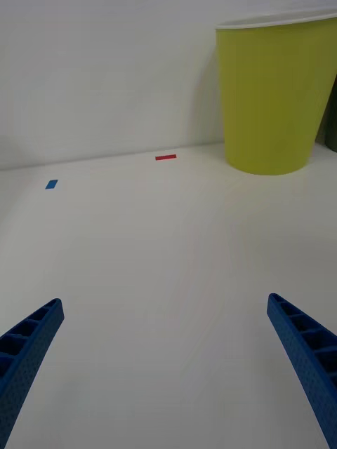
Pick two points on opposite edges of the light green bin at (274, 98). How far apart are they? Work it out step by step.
Actual span: about 23.4 cm
Opposite edges: (276, 22), (287, 173)
Span in pixels = sqrt((287 - 276)^2 + (173 - 22)^2) = 151 px
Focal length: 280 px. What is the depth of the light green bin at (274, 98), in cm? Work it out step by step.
Depth = focal length * actual span / span in pixels = 280 * 23.4 / 151 = 43.4 cm
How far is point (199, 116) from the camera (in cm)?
59.8
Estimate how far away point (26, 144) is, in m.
0.610
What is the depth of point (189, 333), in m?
0.269
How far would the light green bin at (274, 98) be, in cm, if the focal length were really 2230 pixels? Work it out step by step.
Depth = focal length * actual span / span in pixels = 2230 * 23.4 / 151 = 345.6 cm
